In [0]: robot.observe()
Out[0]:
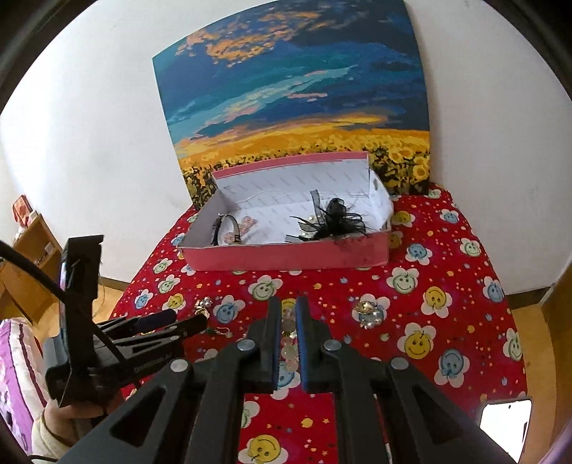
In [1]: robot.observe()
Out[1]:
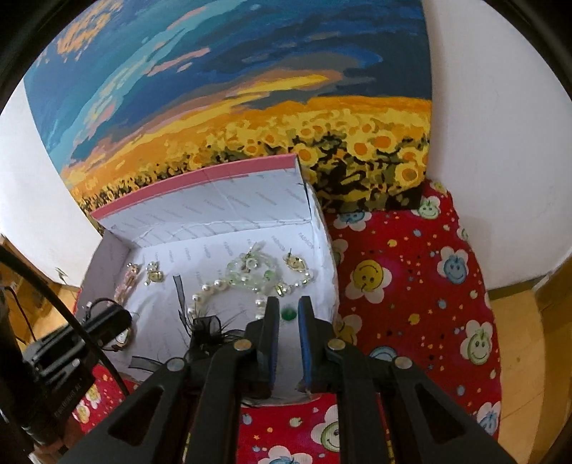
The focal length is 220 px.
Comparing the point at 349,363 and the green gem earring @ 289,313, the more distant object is the green gem earring @ 289,313.
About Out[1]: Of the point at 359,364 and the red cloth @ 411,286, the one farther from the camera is the red cloth @ 411,286.
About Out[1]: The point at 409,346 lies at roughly thirteen centimetres from the camera.
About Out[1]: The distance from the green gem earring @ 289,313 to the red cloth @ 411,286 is ten centimetres.
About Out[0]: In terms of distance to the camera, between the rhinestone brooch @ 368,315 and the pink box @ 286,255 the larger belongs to the pink box.
